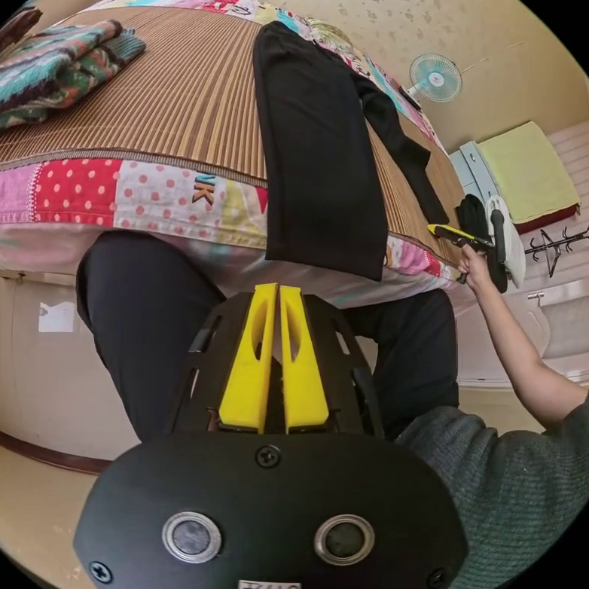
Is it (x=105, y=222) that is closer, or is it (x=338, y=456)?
(x=338, y=456)

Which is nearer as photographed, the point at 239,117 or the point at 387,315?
the point at 239,117

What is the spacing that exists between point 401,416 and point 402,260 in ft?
1.101

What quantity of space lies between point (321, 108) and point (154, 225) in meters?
0.397

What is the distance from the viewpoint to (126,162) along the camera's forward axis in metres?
0.152

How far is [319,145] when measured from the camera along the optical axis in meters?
0.308

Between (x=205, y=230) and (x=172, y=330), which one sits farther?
(x=205, y=230)

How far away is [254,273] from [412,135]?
38.76 inches

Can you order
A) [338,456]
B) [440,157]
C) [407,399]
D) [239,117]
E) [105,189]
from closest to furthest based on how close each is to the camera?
[338,456], [105,189], [239,117], [407,399], [440,157]

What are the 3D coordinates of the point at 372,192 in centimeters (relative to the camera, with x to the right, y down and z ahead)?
(14.9, -19.0, 35.9)

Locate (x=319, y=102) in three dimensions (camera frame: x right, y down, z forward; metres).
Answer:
(0.062, -0.405, 0.336)

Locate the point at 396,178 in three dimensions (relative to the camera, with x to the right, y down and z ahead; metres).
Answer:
(0.270, -0.297, 0.469)

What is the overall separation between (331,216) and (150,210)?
9.33 inches

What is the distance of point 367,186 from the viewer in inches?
14.02

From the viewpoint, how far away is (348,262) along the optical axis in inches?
12.45

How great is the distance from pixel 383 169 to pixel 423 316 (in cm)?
39.0

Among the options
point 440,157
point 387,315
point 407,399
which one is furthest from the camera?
point 440,157

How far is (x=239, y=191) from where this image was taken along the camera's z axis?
8.83 inches

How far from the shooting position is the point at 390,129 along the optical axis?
1.535 ft

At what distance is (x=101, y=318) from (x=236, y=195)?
19.5 centimetres

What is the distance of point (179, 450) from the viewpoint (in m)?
0.043

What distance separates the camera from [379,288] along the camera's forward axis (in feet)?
1.615

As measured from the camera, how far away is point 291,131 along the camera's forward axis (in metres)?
0.278
